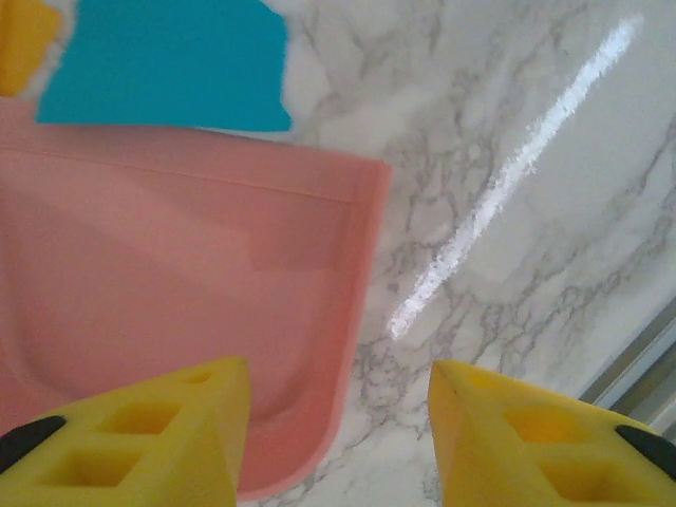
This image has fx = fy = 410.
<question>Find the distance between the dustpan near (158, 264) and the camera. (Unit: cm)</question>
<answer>15.4</answer>
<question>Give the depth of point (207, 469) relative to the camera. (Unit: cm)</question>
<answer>6.9</answer>
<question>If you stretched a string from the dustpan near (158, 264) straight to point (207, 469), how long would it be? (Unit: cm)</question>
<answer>10.1</answer>
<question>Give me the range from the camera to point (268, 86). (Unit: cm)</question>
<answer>13.6</answer>
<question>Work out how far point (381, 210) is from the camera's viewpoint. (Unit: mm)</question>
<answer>150</answer>
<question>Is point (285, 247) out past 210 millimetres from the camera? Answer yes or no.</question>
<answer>no</answer>
